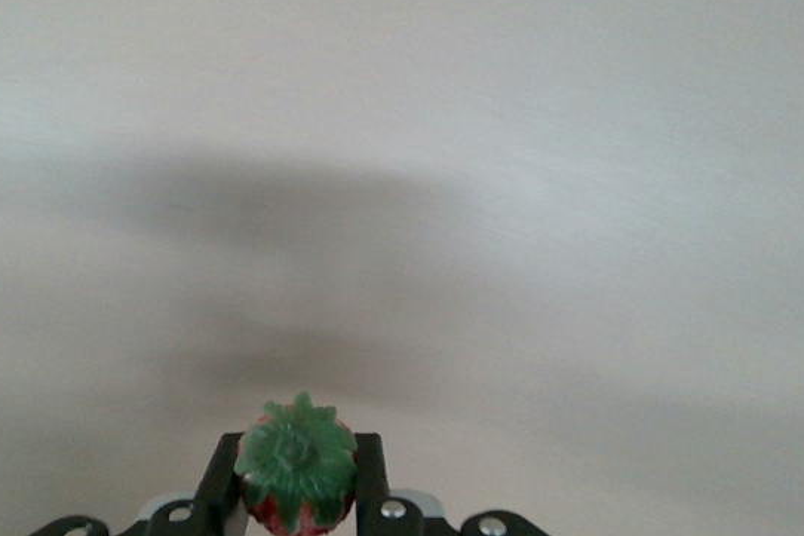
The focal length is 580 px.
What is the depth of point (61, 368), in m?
0.286
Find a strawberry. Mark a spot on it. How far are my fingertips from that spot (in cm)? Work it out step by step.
Where the fingertips would meet: pixel (301, 463), depth ~ 16.4 cm
Strawberry: pixel (295, 489), depth ~ 13.0 cm
Forward = object depth - fingertip depth = 13.0 - 16.4 = -3.4 cm
Right of the fingertips ~ 0.1 cm
Down from the fingertips ~ -0.7 cm
Distance = sqrt(forward**2 + right**2 + down**2) = sqrt((-3.4)**2 + 0.1**2 + (-0.7)**2) = 3.5 cm
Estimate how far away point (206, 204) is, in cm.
26.8
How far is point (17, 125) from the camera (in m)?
0.275
